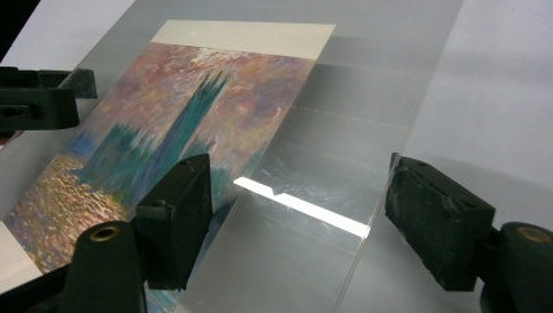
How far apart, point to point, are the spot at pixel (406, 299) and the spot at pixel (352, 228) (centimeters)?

3.6 cm

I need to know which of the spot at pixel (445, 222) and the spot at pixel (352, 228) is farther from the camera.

the spot at pixel (352, 228)

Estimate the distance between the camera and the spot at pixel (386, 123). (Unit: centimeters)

13.3 cm

